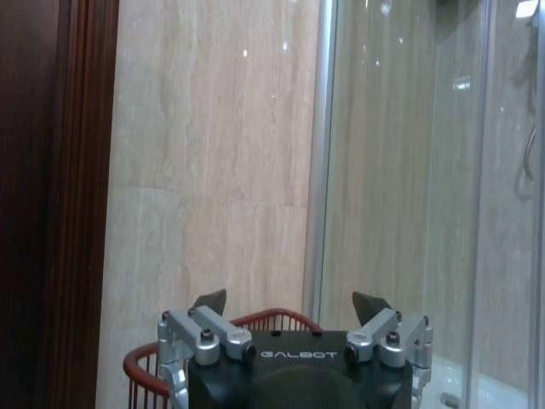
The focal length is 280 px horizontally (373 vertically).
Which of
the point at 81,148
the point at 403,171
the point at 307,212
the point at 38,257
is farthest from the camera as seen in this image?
the point at 403,171

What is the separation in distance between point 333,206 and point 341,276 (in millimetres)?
157

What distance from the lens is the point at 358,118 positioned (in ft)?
2.697

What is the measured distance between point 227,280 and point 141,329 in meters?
0.185

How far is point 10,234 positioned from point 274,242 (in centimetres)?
50.7

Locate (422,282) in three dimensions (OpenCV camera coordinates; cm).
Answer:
(58.0, 22.8, 109.8)

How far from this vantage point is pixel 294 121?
0.741 metres

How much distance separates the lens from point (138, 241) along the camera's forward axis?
0.505 meters

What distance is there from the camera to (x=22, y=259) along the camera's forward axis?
0.477 m

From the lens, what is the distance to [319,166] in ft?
2.473

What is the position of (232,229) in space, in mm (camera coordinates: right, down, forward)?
(-100, 40, 628)

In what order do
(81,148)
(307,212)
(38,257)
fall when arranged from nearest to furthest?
1. (81,148)
2. (38,257)
3. (307,212)

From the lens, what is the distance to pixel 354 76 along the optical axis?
819mm

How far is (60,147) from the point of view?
1.434 ft

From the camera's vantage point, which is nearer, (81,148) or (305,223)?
(81,148)

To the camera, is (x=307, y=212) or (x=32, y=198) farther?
(x=307, y=212)

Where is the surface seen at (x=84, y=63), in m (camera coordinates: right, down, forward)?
(-0.309, -0.171, 0.443)

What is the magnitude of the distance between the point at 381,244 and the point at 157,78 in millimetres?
700

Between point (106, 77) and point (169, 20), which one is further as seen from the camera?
point (169, 20)

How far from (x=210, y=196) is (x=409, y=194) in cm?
68.4

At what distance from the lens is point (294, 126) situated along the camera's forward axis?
0.741 metres

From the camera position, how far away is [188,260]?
56.4cm

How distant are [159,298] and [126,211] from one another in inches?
5.43
